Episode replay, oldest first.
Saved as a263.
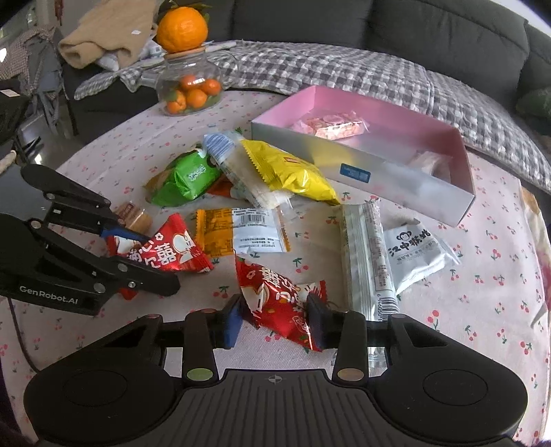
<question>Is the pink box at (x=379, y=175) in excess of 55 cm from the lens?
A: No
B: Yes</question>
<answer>A</answer>
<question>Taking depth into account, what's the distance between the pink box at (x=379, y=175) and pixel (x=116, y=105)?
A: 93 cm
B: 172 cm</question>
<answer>A</answer>
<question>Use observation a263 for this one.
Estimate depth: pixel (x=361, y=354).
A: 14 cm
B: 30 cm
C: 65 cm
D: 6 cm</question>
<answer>D</answer>
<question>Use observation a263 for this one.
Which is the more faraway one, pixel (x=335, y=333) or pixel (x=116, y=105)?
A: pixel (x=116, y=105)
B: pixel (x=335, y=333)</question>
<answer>A</answer>
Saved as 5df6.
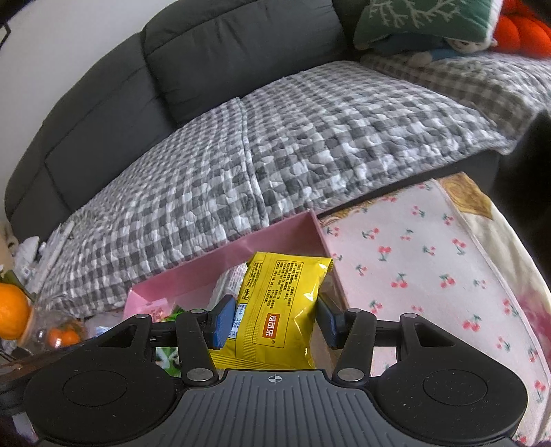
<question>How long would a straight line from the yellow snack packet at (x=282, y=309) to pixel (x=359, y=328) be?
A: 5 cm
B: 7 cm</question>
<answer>A</answer>
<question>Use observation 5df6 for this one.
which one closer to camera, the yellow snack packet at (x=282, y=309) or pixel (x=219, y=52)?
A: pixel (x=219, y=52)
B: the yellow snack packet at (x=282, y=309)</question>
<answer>B</answer>
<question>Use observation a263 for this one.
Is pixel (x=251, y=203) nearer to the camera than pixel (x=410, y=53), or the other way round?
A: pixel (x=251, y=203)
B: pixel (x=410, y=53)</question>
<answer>A</answer>
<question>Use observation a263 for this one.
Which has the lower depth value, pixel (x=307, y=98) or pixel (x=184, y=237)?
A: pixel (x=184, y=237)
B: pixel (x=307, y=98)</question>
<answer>A</answer>
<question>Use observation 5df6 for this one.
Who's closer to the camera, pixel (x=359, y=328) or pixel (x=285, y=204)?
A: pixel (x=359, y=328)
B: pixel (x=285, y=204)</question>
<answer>A</answer>
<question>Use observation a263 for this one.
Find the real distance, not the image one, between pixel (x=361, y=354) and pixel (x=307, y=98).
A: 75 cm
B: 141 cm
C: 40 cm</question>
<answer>C</answer>
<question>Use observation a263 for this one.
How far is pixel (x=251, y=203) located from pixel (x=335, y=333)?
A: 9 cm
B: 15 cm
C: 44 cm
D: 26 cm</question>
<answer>B</answer>
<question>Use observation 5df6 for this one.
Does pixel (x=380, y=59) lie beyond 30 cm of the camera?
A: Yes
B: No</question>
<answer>A</answer>
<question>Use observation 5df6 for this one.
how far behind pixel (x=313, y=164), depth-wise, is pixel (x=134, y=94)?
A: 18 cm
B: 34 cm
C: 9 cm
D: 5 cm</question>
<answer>B</answer>
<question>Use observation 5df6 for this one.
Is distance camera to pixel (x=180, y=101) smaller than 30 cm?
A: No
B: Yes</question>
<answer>A</answer>
